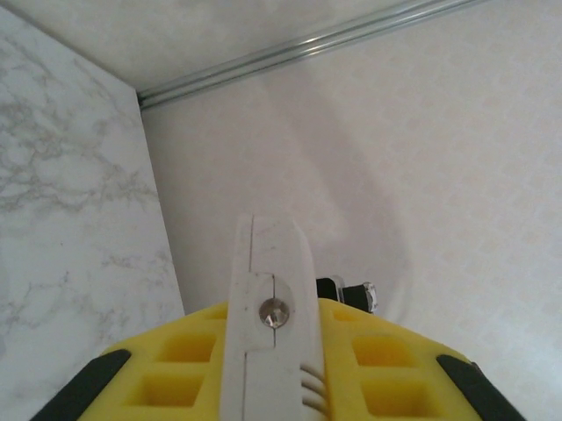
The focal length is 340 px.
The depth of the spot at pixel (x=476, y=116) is 26.0 inches.
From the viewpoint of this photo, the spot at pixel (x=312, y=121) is 28.2 inches away.
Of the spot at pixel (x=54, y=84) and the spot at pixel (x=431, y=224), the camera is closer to the spot at pixel (x=54, y=84).
